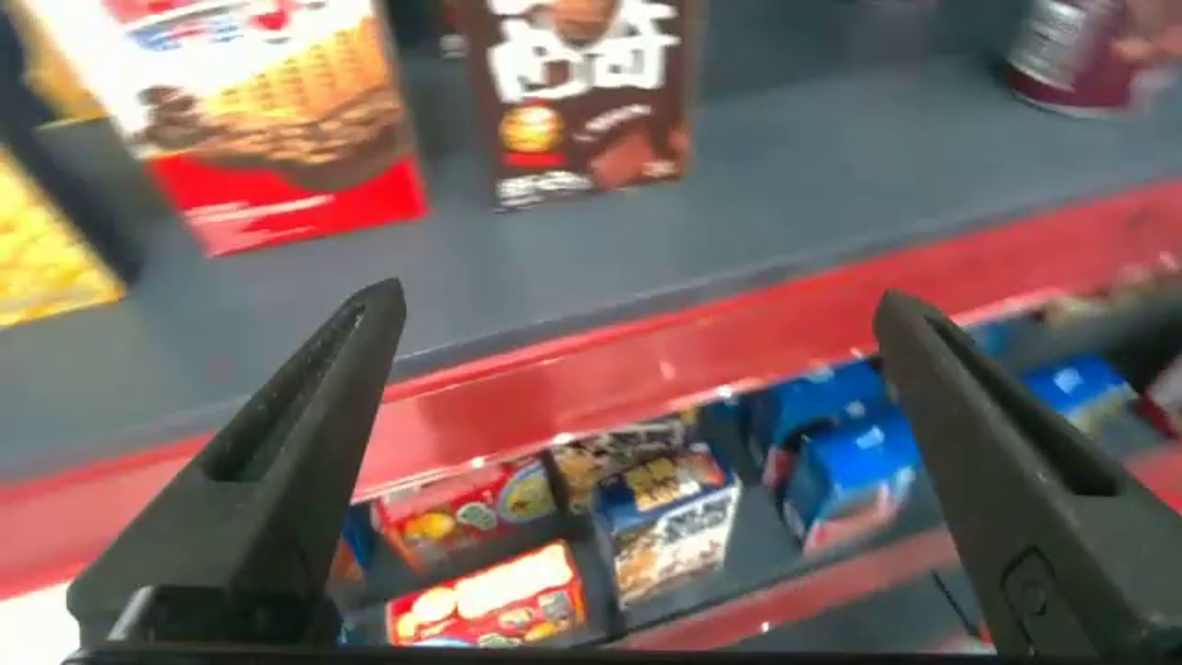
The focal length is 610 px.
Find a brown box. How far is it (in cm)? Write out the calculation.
Position in the image: (582, 93)
Endpoints: (479, 104), (689, 104)
Apparent size = 689 - 479 = 210 px
Actual size ≈ 8.9 cm
Distance from the camera = focal length × actual size / apparent size = 610 × 8.9 / 210 = 25.9 cm
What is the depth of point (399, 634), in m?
0.475
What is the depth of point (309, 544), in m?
0.085
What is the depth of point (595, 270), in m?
0.247
